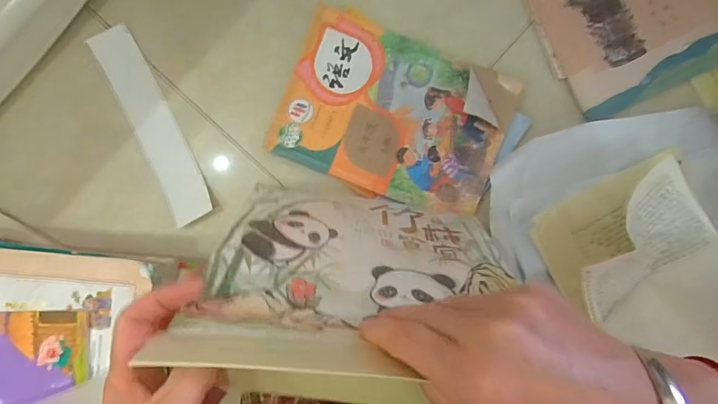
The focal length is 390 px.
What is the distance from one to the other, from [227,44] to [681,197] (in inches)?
21.50

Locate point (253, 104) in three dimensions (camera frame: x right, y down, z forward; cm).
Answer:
(-13.1, -12.1, 48.5)

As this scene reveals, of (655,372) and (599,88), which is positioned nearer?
(655,372)

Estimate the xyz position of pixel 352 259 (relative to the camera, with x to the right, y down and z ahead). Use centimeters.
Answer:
(-0.6, 4.7, 32.3)

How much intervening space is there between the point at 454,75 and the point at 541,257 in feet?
0.77

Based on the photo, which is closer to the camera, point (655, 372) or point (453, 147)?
point (655, 372)

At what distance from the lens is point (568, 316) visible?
0.589 ft

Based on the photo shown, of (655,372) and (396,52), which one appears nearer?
(655,372)

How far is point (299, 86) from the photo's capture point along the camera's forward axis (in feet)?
1.52

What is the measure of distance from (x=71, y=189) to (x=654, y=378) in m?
0.59

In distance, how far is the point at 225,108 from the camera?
1.587ft

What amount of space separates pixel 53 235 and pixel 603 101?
0.69 meters

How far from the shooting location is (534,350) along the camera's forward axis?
164 mm

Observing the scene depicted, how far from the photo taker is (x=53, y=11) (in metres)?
0.45

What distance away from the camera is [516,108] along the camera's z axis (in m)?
0.46

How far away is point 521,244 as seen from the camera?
0.46 meters

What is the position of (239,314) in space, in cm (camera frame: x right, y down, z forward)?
(-7.4, 6.9, 24.1)

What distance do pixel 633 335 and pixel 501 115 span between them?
282mm

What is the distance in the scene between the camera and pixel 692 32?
1.517 ft

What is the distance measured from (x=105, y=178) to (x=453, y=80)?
1.461 ft

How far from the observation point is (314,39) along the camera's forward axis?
1.510ft
